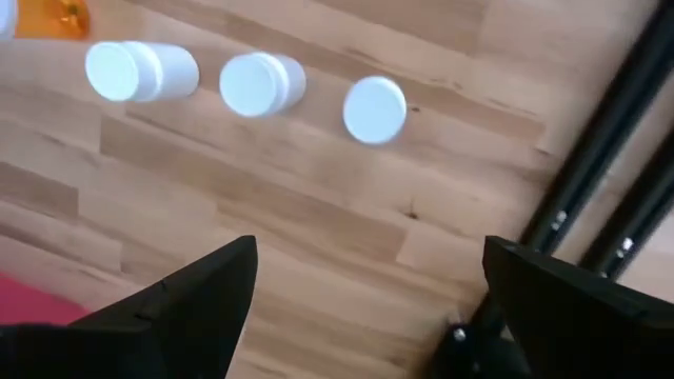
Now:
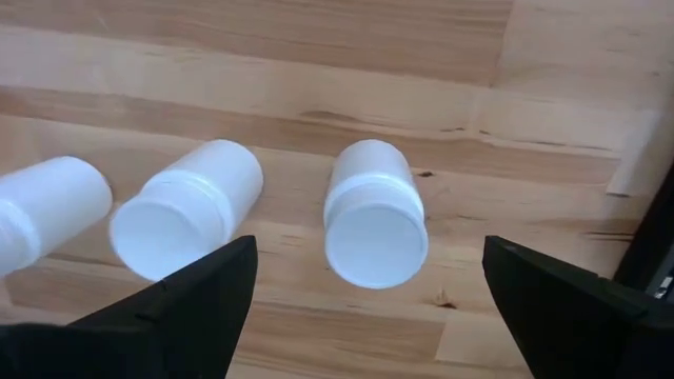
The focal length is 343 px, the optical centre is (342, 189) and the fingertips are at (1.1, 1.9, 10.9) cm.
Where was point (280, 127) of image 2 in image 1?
[325, 55]
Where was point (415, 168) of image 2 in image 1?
[408, 103]
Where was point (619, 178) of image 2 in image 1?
[543, 139]
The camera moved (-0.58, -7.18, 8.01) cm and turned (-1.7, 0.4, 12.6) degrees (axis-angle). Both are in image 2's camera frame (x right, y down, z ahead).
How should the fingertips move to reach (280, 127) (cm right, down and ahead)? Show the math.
In image 1: (325, 55)
Lens distortion: small
Corrected for the turn = (325, 55) rotated by (1.7, -0.4, -12.6) degrees = (292, 50)
Shift in y = 50 - 127 = -77 px
Pixels from centre = 50 - 189 = -139 px
Depth = (focal length × move down - pixels from centre × move ahead) / shift = (343 × (-7.18) - (-139) × 8.01) / (-77) = (-2462.74 - (-1113.39)) / (-77) = -1349.35 / (-77) = 17.5 cm
Right of the camera = (x - centre x) × depth / focal length = (280 - 342) × 17.5 / 343 = -3.2 cm
Down from the camera = (y - centre y) × depth / focal length = (127 - 189) × 17.5 / 343 = -3.2 cm
Offset = (right, down, depth) - fingertips = (-3.2, -3.2, 17.5) - (1.1, 1.9, 10.9) = (-4.3, -5.1, 6.6) cm
Is that point where the fingertips would close? no
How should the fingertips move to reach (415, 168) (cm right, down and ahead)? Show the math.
In image 1: (408, 103)
Lens distortion: small
Corrected for the turn = (408, 103) rotated by (1.7, -0.4, -12.6) degrees = (384, 80)
Shift in y = 80 - 168 = -88 px
Pixels from centre = 80 - 189 = -109 px
Depth = (focal length × move down - pixels from centre × move ahead) / shift = (343 × (-7.18) - (-109) × 8.01) / (-88) = (-2462.74 - (-873.09)) / (-88) = -1589.65 / (-88) = 18.1 cm
Right of the camera = (x - centre x) × depth / focal length = (415 - 342) × 18.1 / 343 = 3.9 cm
Down from the camera = (y - centre y) × depth / focal length = (168 - 189) × 18.1 / 343 = -1.1 cm
Offset = (right, down, depth) - fingertips = (3.9, -1.1, 18.1) - (1.1, 1.9, 10.9) = (2.8, -3.0, 7.2) cm
Is that point where the fingertips would close? no
